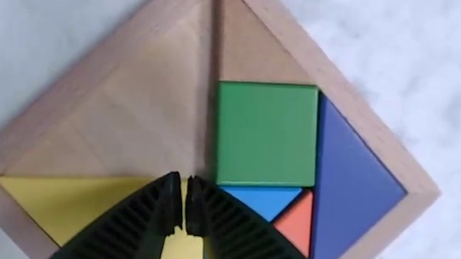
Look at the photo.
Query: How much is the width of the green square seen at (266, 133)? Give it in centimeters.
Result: 3.5 cm.
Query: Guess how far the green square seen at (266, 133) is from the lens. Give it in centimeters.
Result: 13.2 cm.
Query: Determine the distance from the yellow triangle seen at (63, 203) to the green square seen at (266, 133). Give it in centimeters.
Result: 7.3 cm.
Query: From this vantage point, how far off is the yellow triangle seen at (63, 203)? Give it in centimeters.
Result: 13.1 cm.
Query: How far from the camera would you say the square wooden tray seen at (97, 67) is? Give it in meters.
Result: 0.132 m.
